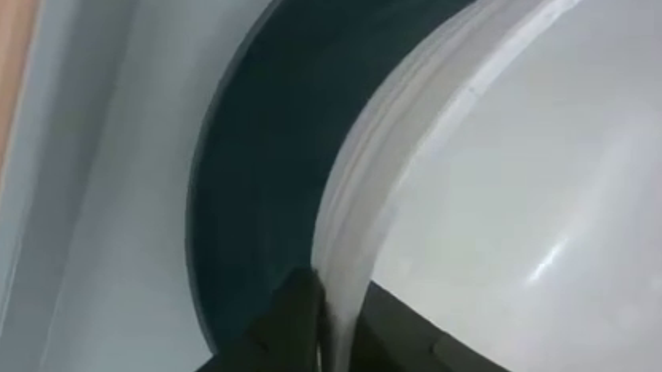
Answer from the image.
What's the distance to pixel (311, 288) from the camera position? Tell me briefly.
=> Roughly 9.3 centimetres from the viewpoint.
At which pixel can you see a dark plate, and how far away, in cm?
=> (257, 147), 15.8 centimetres
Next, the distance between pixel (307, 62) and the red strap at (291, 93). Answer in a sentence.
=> This image doesn't seem to have a red strap in it.
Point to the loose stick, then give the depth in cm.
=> I can't tell, because I don't see any loose stick.
